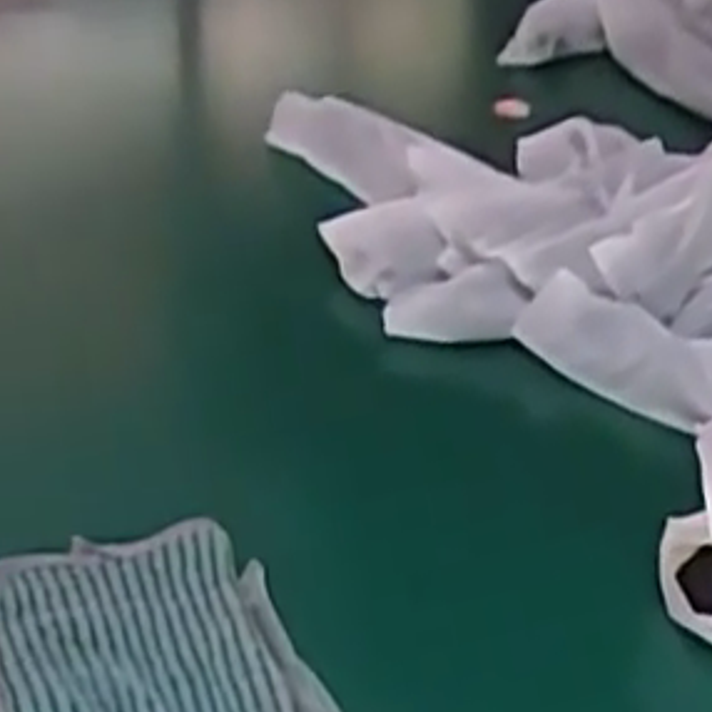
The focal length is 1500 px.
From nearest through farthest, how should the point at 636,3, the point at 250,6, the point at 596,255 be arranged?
the point at 596,255 < the point at 636,3 < the point at 250,6

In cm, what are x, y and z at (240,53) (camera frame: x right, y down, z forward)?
(-10.6, -27.4, 139.7)

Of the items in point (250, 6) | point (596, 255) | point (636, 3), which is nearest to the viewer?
point (596, 255)

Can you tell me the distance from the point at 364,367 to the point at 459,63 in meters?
0.669

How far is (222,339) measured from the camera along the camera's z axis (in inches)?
32.91

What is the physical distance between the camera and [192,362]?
2.746ft

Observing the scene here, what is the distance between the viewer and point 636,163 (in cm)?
81.7

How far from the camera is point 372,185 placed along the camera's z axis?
0.844 meters

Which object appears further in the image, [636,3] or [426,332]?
[636,3]

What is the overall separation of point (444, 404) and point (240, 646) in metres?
0.217

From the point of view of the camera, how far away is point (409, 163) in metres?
0.822

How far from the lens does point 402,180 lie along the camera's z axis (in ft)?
2.721

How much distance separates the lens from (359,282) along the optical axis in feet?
2.527

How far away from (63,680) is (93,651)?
0.060 feet

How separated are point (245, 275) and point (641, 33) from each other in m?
0.339

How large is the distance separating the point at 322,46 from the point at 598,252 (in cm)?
73.0

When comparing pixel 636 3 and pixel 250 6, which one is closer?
pixel 636 3

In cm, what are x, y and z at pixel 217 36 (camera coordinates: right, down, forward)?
(-12.4, -28.4, 137.0)

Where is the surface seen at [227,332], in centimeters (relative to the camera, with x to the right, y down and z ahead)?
(-7.1, -1.3, 83.3)

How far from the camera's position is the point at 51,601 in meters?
0.569

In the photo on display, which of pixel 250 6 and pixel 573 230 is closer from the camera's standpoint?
pixel 573 230

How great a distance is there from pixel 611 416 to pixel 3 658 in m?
0.303

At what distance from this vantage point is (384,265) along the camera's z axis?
0.764 meters
